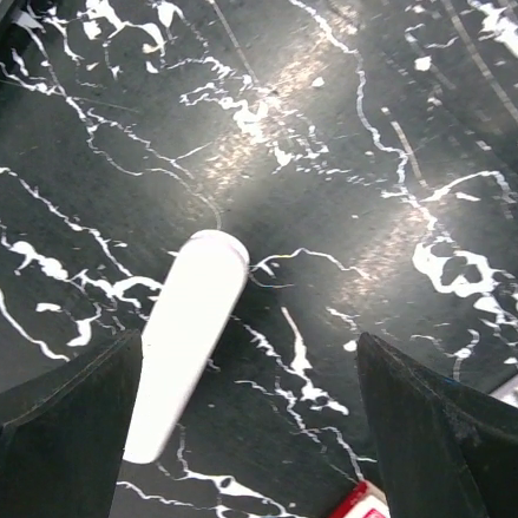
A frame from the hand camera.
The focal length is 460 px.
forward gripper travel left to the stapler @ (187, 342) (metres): 0.017
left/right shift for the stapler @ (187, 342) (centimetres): 2.4 to the left
